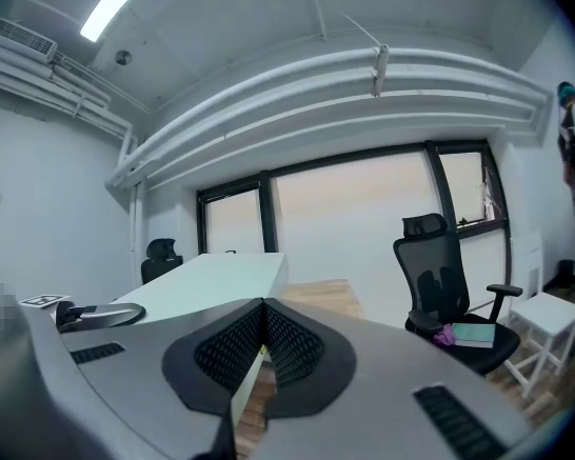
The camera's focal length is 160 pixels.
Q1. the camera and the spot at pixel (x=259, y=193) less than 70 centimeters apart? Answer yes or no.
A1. No

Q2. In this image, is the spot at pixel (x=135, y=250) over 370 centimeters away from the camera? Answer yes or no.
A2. No

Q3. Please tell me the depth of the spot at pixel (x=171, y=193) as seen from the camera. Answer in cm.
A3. 158.0 centimeters

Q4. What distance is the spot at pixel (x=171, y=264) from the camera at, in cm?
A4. 124.4 centimeters

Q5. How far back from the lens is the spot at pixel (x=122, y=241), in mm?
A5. 1496 millimeters

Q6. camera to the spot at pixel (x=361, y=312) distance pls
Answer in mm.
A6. 594 millimeters

